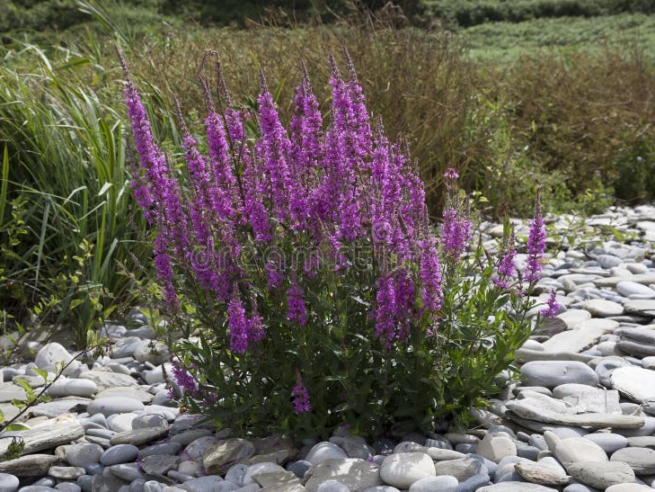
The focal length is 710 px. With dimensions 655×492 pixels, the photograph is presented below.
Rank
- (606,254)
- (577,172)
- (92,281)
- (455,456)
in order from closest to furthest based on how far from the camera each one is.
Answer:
1. (455,456)
2. (92,281)
3. (606,254)
4. (577,172)

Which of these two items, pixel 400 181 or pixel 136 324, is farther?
pixel 136 324

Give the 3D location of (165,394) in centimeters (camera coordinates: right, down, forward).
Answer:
(-80, 73, 352)

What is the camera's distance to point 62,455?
2.94 m

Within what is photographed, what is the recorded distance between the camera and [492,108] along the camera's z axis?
24.2 feet

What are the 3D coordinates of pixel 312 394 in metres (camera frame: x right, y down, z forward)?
(-0.06, 0.58, 2.77)

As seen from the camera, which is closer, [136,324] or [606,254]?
[136,324]

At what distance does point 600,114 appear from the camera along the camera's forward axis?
28.6ft

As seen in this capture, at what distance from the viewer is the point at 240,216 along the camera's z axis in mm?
2745

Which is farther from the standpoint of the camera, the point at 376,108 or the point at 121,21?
the point at 121,21

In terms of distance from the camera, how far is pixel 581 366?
11.3 ft

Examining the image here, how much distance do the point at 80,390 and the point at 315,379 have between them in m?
1.46

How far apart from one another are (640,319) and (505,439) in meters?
1.91

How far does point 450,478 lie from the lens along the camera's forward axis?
2.49 meters

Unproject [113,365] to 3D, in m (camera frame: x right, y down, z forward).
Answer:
(-1.20, 0.67, 4.00)

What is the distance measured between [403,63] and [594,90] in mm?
3643

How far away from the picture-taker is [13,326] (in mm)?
4598

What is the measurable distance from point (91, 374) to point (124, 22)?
4.81 metres

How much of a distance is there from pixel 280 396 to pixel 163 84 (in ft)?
13.0

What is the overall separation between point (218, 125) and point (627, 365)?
2.35 meters

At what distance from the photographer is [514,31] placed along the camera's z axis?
78.2ft

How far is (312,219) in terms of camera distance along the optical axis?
8.93 ft

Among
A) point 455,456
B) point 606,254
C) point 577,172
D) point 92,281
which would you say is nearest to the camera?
point 455,456
